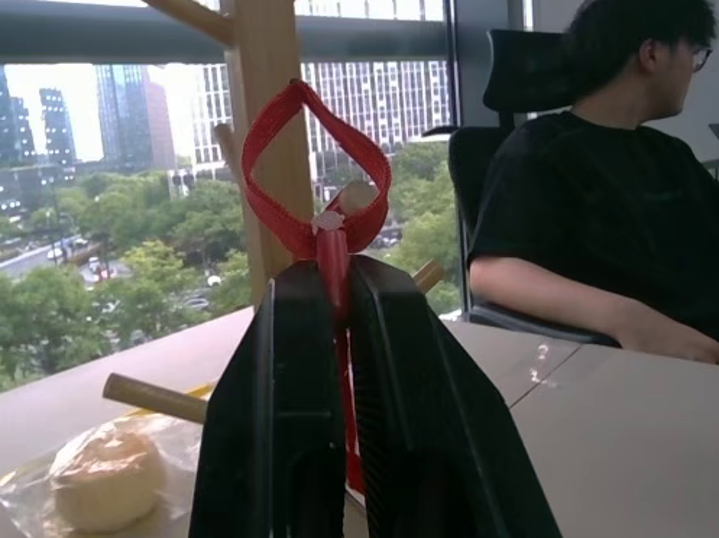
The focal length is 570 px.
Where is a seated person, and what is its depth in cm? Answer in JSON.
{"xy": [622, 220], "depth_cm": 87.0}
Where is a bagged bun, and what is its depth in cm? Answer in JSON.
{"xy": [109, 477], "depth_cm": 36.7}
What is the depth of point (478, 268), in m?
0.899
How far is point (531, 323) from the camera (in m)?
0.835
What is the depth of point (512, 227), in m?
0.904
